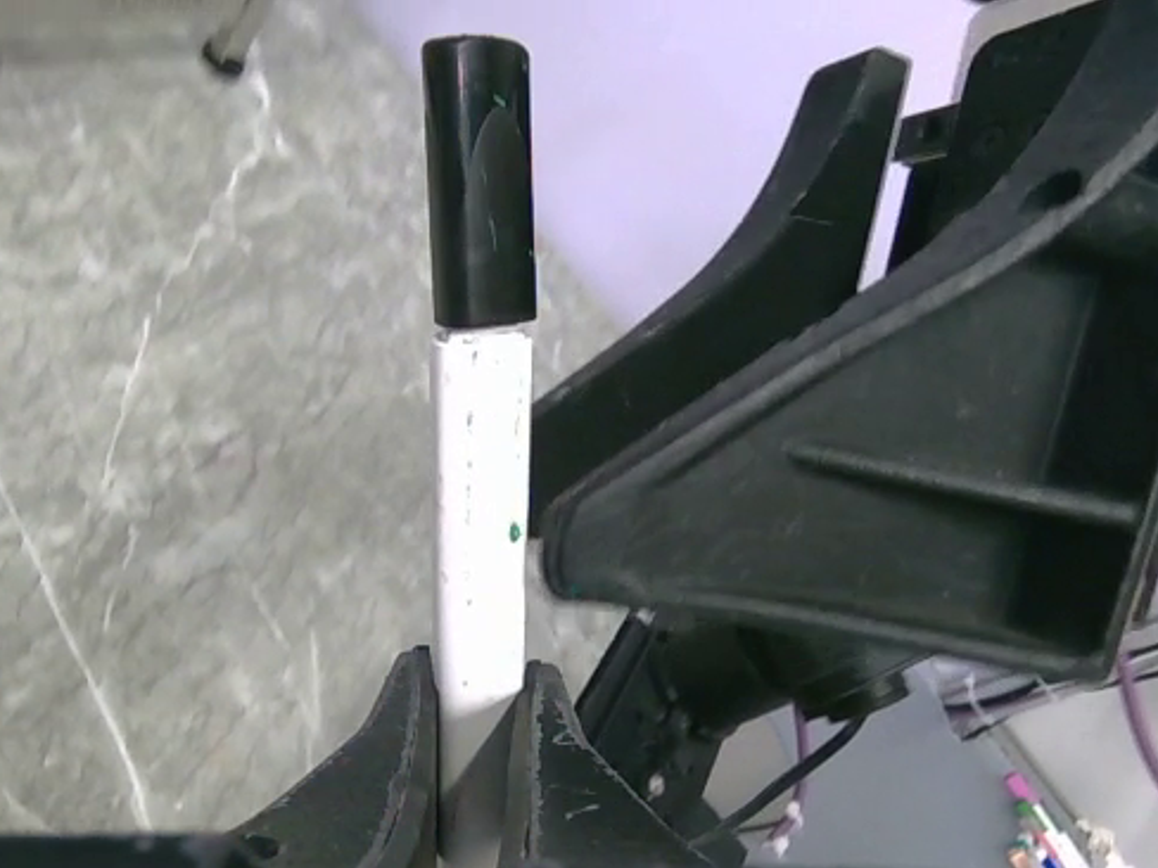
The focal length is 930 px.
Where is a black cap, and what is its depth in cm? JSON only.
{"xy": [473, 72], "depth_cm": 9.4}
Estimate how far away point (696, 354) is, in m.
0.16
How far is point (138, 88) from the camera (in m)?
0.46
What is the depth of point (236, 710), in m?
0.34
